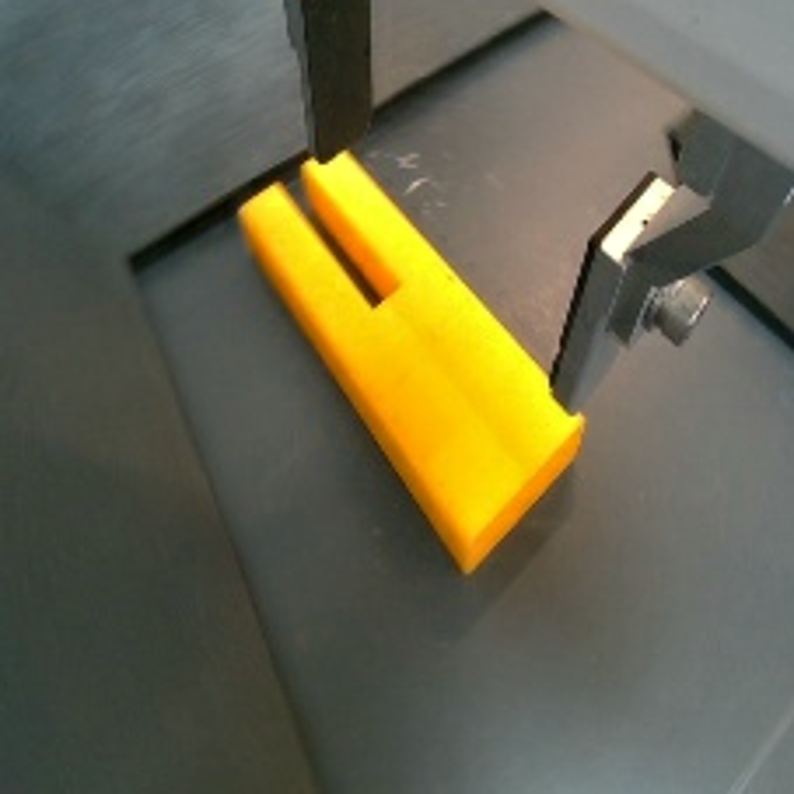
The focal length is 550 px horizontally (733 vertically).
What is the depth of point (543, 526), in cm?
18.5
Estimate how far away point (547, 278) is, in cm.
23.6
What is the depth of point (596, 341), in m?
0.12
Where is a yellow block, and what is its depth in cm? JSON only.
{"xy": [466, 417], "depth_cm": 18.3}
